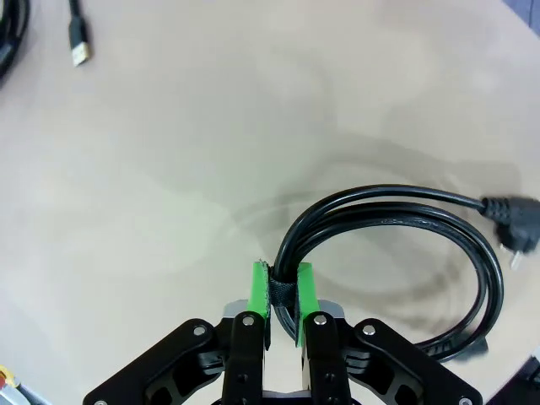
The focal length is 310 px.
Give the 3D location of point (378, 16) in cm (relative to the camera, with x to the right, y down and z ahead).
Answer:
(6.1, -11.0, 14.0)

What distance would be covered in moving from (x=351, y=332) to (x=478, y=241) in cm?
9.5

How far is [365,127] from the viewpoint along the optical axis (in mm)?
160

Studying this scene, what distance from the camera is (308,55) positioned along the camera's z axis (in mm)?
150

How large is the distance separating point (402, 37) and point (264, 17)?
0.080 meters

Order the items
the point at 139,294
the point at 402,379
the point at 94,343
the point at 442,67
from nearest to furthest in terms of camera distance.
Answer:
the point at 402,379, the point at 442,67, the point at 139,294, the point at 94,343

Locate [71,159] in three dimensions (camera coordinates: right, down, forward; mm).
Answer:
(-138, -35, 176)

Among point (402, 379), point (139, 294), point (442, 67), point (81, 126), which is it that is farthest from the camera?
point (139, 294)

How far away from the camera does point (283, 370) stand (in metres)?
0.216

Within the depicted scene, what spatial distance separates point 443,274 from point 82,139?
26.2 cm

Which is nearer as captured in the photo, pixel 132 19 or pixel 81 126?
pixel 132 19

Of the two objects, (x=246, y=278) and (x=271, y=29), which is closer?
(x=271, y=29)

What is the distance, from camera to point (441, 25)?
13.7cm

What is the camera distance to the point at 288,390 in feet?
0.728

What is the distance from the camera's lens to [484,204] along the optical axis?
0.158 meters

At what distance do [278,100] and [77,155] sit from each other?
0.456 ft

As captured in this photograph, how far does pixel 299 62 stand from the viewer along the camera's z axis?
5.98 inches

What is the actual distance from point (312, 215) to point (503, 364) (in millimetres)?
270

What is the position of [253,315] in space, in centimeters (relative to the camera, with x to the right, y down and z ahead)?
(-0.6, 3.7, 10.4)

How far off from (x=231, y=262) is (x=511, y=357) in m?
0.289

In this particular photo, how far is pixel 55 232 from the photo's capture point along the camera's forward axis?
0.635 ft

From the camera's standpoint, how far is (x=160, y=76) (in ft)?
0.518

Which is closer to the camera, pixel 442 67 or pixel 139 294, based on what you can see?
pixel 442 67
